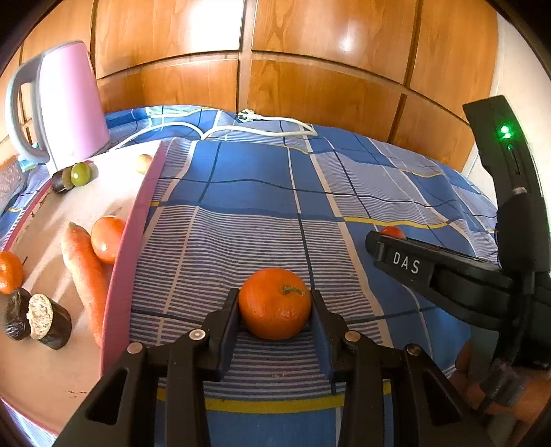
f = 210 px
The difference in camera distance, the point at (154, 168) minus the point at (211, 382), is 0.10 metres.
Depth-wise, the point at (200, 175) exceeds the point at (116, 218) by 0.11 metres.
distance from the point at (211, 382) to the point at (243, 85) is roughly 0.49 metres
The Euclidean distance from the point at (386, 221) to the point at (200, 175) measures 0.21 metres.
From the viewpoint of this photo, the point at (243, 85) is 0.36 metres away.
